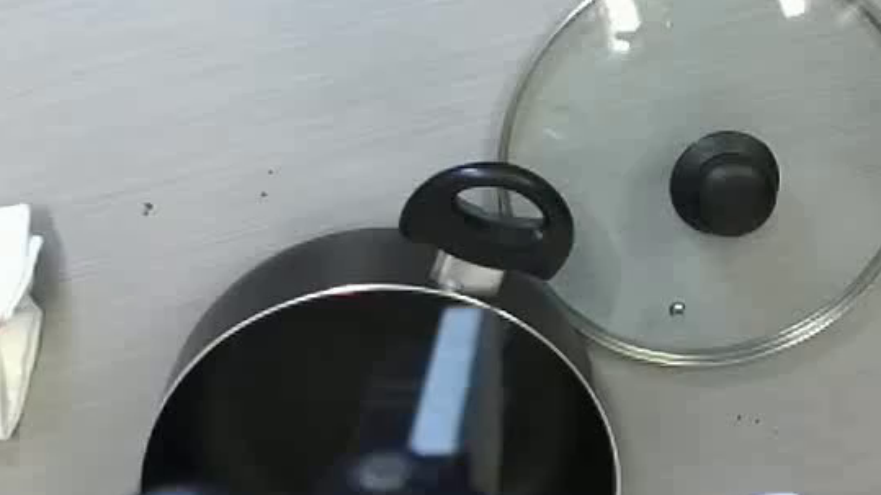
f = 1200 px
Operator: What distance separates the round black knob at x=721, y=182 from the lid at x=721, y=100? (Unit: centimeters) Roughly is fine. Don't use digits.
Robot: five centimetres
Operator: How much jaw opening does the round black knob at x=721, y=182 require? (Unit: centimeters) Roughly is fine. Don't use digits.
Robot: six centimetres
Operator: I'd like the distance from the camera to the round black knob at x=721, y=182. (Unit: centimeters) Roughly is fine. Don't use digits.
Robot: sixty-six centimetres
Operator: What's the camera's distance to the lid at x=721, y=100? (Unit: centimeters) Roughly is fine. Don't use digits.
Robot: sixty-seven centimetres
